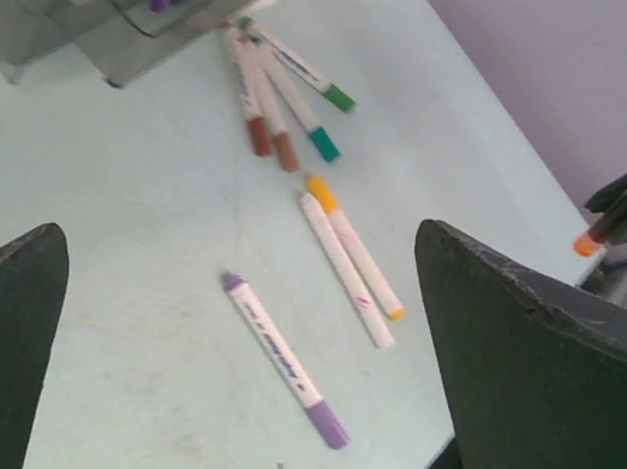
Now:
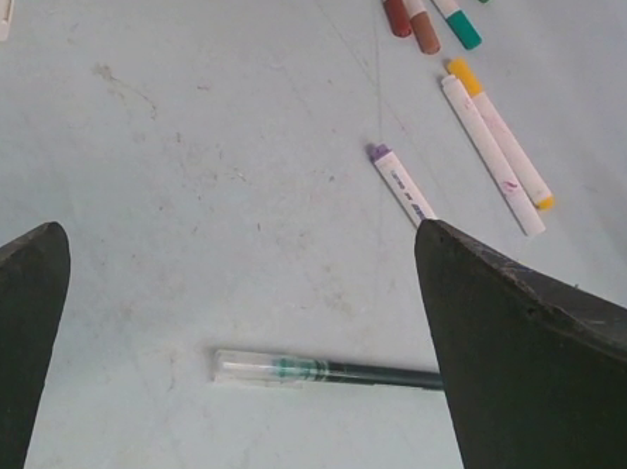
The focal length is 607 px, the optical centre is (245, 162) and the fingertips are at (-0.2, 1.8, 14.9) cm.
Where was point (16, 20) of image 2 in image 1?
out of view
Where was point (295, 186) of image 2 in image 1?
[146, 326]
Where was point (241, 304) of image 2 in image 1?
[85, 461]
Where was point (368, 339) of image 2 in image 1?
out of view
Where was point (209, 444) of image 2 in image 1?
out of view
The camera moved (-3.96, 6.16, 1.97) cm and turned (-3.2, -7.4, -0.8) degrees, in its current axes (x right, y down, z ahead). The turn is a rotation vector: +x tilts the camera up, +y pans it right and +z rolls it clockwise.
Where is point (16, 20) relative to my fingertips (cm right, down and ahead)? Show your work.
Same point in image 1: out of view, so can't triangulate
Depth ≈ 31.0 cm
Right of the camera = (x − centre x) × depth / focal length = (16 − 245) × 31.0 / 607 = -11.7 cm
Down from the camera = (y − centre y) × depth / focal length = (20 − 162) × 31.0 / 607 = -7.3 cm
Offset = (right, down, depth) − fingertips = (-11.7, -7.3, 31.0) − (-0.2, 1.8, 14.9) = (-11.5, -9.1, 16.1) cm
Between the fingers? no
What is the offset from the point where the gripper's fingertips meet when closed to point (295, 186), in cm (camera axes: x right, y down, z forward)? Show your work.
Same point in image 1: (146, 326)
Lens distortion: small
Without the rotation = (146, 326) rotated by (3.2, 7.4, 0.8) degrees = (224, 287)
Parallax in y = 287 − 186 = 101 px
Pixels from centre = 287 − 162 = 125 px
Depth = (focal length × move down − pixels from centre × move ahead) / parallax = (607 × 6.16 − 125 × 1.97) / 101 = (3739.12 − 246.25) / 101 = 3492.87 / 101 = 34.6 cm
Right of the camera = (x − centre x) × depth / focal length = (295 − 245) × 34.6 / 607 = 2.9 cm
Down from the camera = (y − centre y) × depth / focal length = (186 − 162) × 34.6 / 607 = 1.4 cm
Offset = (right, down, depth) − fingertips = (2.9, 1.4, 34.6) − (-0.2, 1.8, 14.9) = (3.1, -0.4, 19.7) cm
Between the fingers? no
